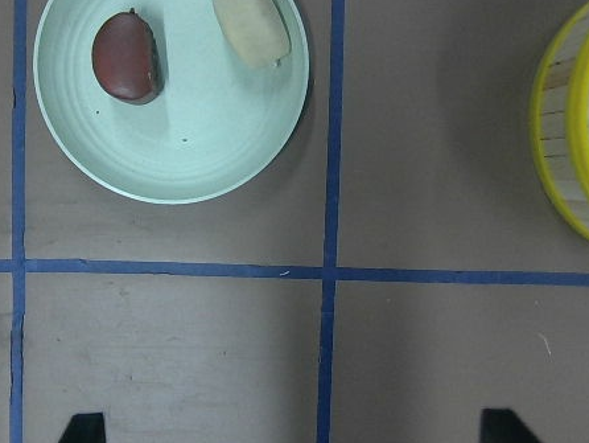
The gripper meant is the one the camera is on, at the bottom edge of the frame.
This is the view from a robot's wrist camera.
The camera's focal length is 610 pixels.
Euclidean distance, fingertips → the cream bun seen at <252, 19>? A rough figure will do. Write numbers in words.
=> Thirty-two centimetres
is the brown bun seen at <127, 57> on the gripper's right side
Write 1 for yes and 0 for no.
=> 0
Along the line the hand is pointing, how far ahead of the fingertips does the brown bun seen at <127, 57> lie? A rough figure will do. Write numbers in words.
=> Twenty-eight centimetres
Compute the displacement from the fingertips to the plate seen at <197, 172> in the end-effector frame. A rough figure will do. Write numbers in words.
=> Left: five centimetres / up: five centimetres / forward: thirty-one centimetres
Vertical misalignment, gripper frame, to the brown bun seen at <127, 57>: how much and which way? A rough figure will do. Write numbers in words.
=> Up: thirteen centimetres
